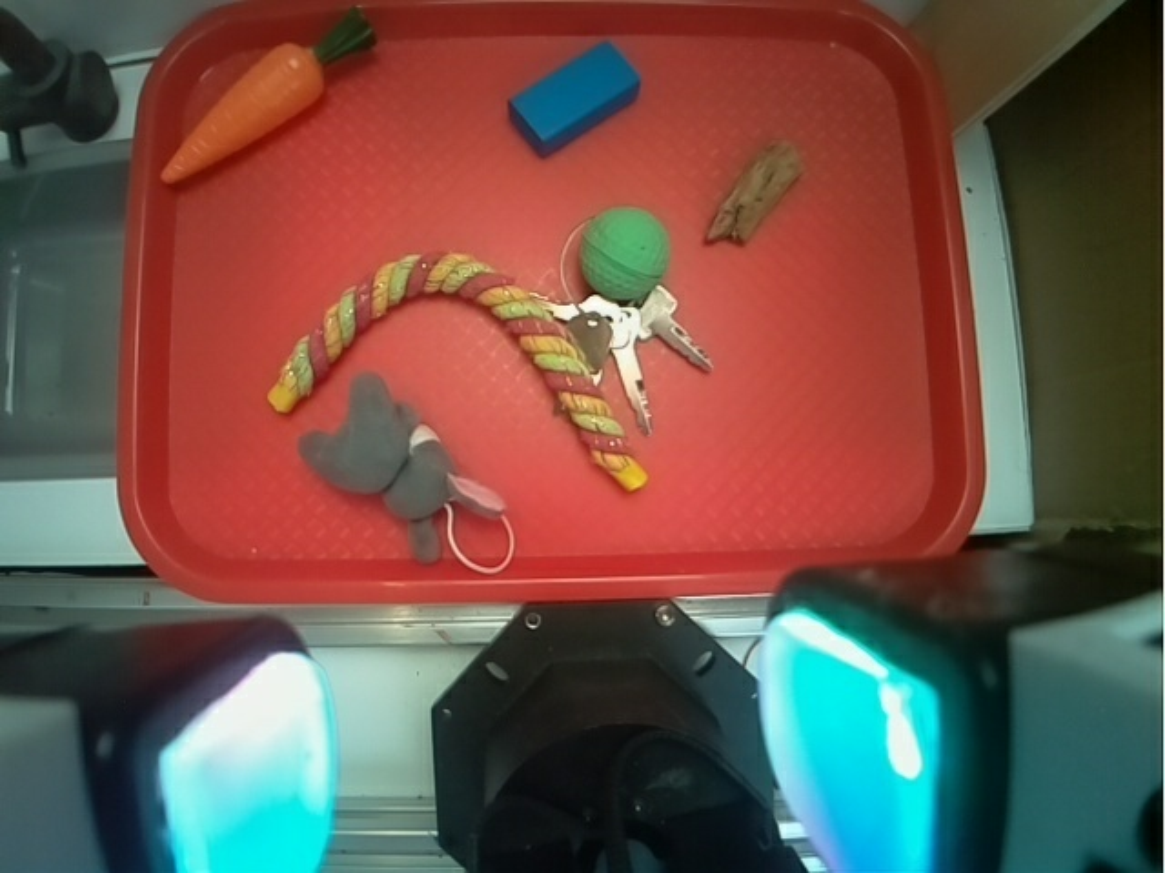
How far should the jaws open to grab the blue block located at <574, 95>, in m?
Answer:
~0.033m
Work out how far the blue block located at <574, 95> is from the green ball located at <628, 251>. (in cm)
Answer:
~8.9cm
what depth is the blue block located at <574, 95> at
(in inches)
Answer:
~11.1in
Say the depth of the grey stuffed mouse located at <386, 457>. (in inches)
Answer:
~9.7in
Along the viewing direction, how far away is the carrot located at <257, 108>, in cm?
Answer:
~27.6cm
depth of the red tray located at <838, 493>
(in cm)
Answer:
~28.4cm
